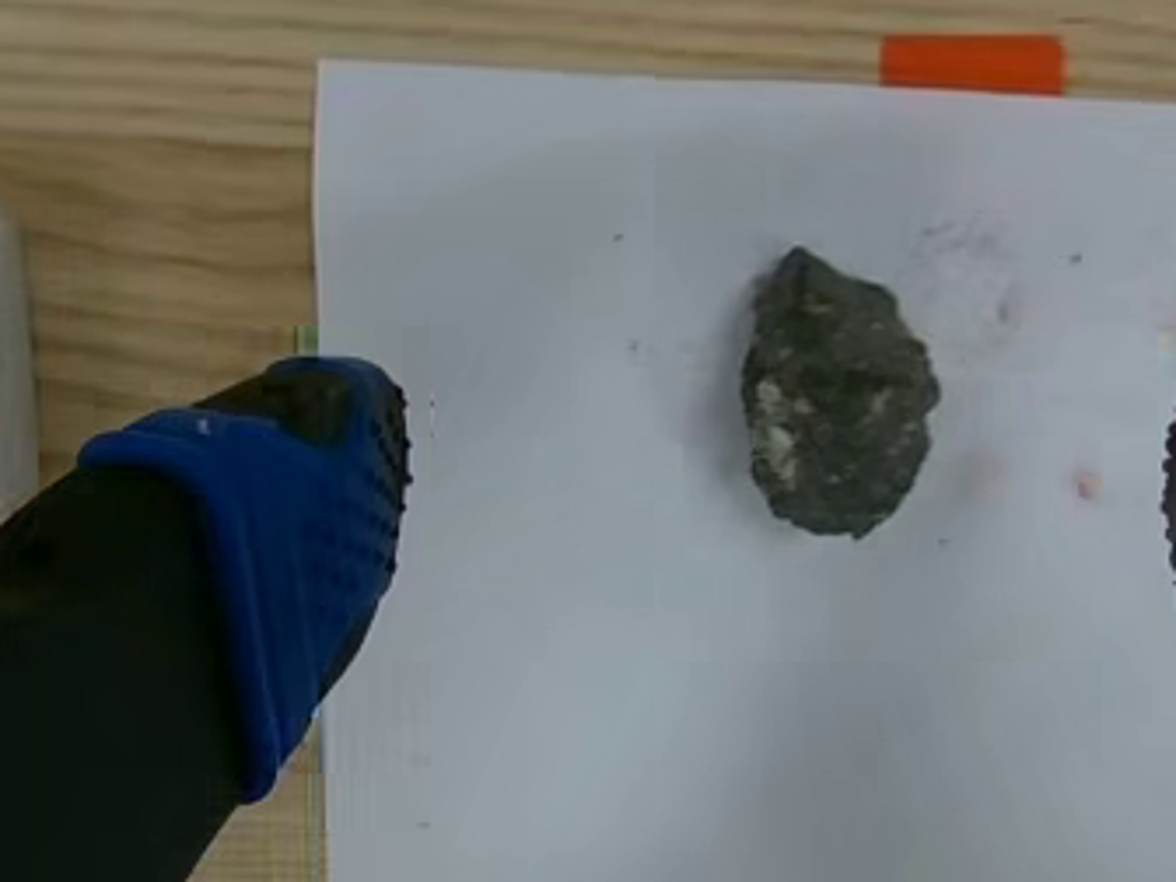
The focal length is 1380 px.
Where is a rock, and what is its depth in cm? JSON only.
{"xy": [838, 383], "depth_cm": 14.4}
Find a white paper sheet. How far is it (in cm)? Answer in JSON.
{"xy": [789, 873], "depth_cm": 18.0}
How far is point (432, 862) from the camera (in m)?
0.179
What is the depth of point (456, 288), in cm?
15.9
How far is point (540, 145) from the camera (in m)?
0.154
